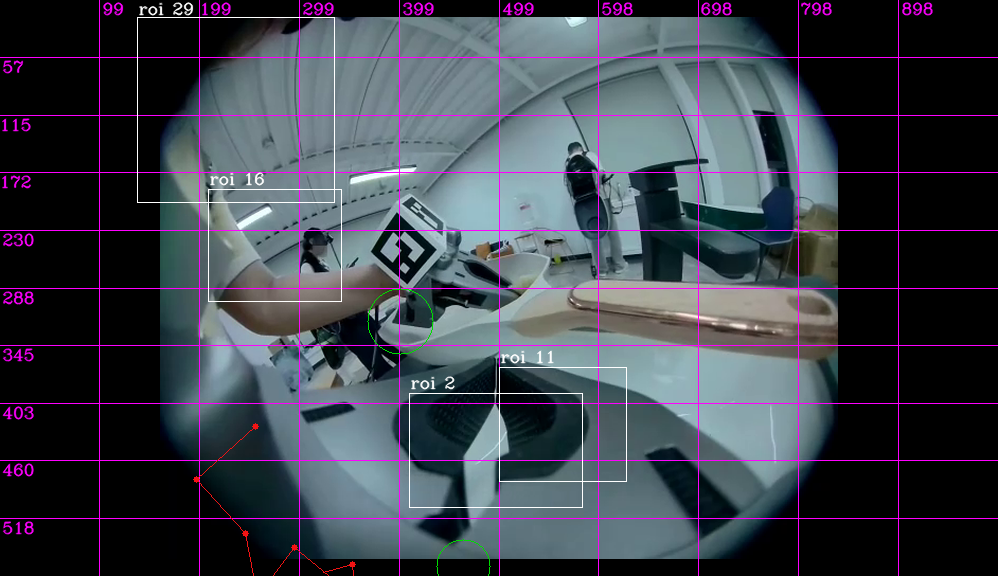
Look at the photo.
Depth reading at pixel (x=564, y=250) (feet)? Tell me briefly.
Estimated at 8.5 feet.
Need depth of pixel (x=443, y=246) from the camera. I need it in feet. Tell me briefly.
Approximately 0.5 feet.
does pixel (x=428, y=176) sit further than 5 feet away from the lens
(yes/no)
Yes
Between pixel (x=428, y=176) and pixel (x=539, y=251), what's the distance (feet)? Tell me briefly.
Best guess: 11.8 feet.
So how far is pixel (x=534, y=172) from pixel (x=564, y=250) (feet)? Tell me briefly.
4.6 feet or so.
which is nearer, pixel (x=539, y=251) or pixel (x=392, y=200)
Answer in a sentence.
Pixel (x=539, y=251) is nearer the lens.
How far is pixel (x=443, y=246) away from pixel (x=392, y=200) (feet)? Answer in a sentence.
I get 16.2 feet.
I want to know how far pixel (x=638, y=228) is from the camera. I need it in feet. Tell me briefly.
4.8 feet, roughly.
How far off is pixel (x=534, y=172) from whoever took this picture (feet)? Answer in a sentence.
I'd say 7.5 feet.
